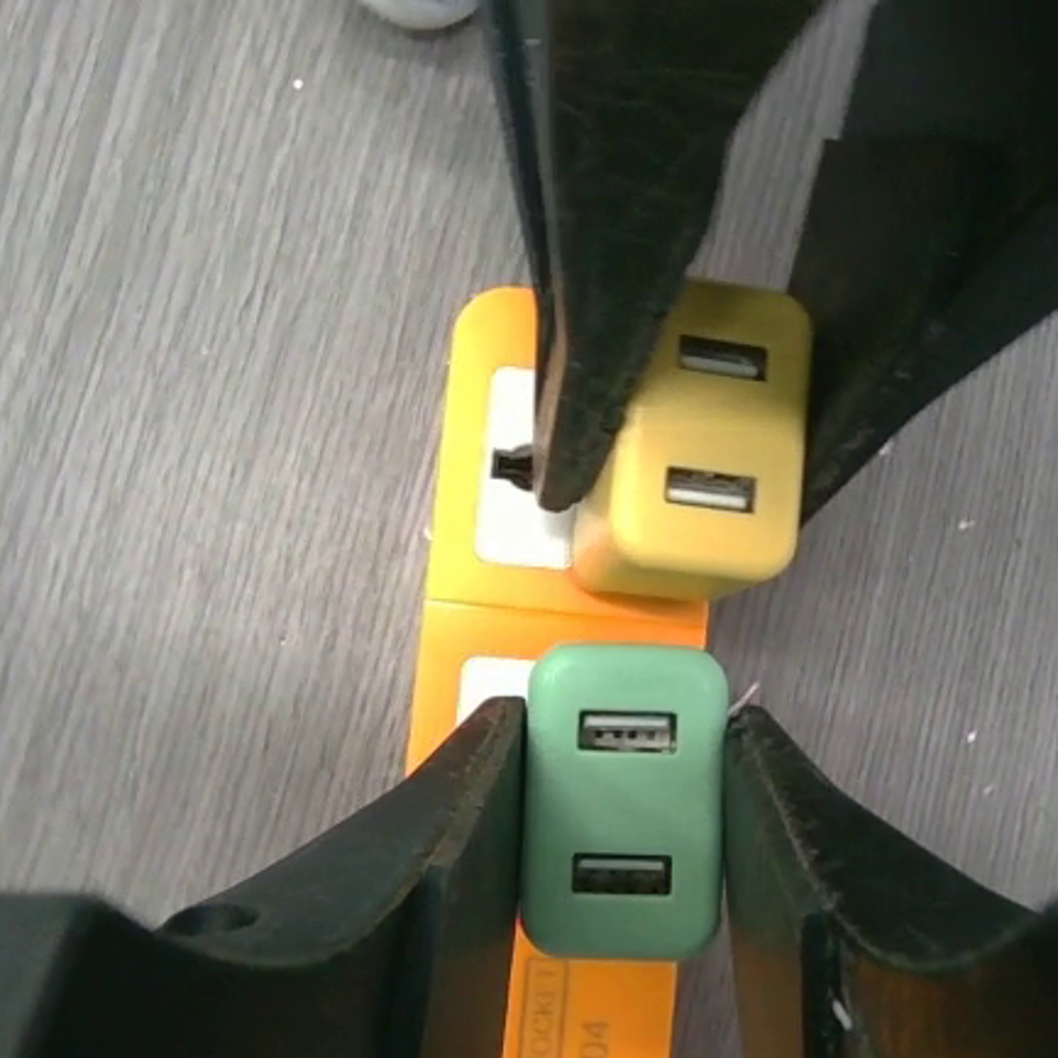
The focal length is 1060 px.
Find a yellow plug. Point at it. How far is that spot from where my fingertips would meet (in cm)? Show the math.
Where the fingertips would meet: at (618, 728), depth ≈ 14.9 cm
Yellow plug: at (692, 511), depth ≈ 13.7 cm
Ahead = object depth - fingertip depth = 13.7 - 14.9 = -1.2 cm
Right of the fingertips ≈ 1.0 cm
Down from the fingertips ≈ -2.9 cm
Total distance = √(ahead² + right² + down²) = √((-1.2)² + 1.0² + (-2.9)²) = 3.3 cm
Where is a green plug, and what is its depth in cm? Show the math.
Location: (626, 697)
Opposite edges: (619, 959), (628, 646)
Size in pixels = √((628 - 619)² + (959 - 646)²) = 313 px
Actual size ≈ 3.9 cm
Depth = focal length · actual size / size in pixels = 1060 · 3.9 / 313 = 13.2 cm
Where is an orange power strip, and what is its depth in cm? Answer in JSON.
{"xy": [504, 609], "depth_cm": 17.4}
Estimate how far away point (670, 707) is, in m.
0.134
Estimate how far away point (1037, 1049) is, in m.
0.043
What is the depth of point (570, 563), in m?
0.176
